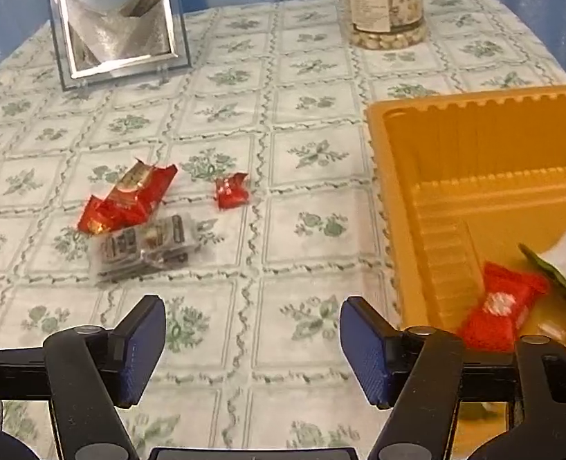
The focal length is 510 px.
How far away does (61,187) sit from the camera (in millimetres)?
472

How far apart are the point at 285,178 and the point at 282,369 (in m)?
0.182

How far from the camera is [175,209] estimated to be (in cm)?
42.5

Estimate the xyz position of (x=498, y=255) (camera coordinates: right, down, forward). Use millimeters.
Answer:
(149, 20, 339)

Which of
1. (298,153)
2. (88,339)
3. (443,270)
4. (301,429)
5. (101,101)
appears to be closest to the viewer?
(88,339)

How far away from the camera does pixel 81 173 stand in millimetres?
480

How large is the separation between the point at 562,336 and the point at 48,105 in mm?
613

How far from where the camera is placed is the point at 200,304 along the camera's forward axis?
34.8 cm

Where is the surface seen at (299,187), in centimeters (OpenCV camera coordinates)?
(1.4, -3.5, 42.3)

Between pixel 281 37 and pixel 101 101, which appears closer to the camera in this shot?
pixel 101 101

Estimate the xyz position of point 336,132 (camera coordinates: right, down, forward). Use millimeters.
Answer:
(49, -88, 466)

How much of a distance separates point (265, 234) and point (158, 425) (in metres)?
0.165

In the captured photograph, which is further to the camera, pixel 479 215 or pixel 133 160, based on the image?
pixel 133 160

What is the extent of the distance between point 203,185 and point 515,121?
10.43 inches

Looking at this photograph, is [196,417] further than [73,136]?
No

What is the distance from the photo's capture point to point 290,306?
33.6 centimetres

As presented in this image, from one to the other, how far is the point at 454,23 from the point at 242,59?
0.280 meters

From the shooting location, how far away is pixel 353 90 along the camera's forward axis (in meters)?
0.519

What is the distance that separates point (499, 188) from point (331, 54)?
0.961 ft

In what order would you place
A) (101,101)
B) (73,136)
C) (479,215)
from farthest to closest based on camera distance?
(101,101) → (73,136) → (479,215)

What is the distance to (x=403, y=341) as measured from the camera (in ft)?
0.334

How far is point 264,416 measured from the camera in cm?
28.1

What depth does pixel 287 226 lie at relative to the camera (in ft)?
1.285
